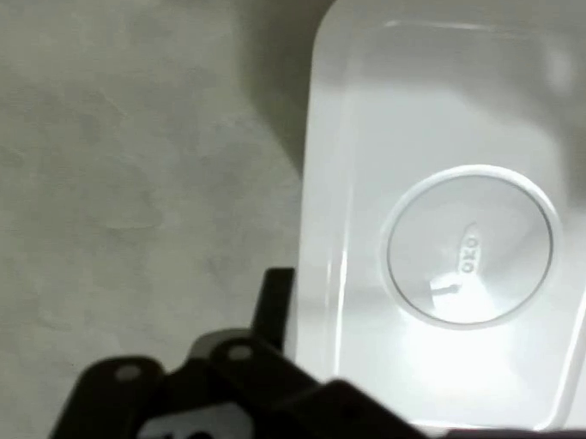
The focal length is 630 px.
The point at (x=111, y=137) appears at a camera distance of 361 mm.
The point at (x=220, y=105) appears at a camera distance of 347 mm.
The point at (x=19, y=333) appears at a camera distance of 415 mm.
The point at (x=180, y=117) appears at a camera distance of 352 mm.
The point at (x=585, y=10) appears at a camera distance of 179 mm.
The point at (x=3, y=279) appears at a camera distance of 402 mm.
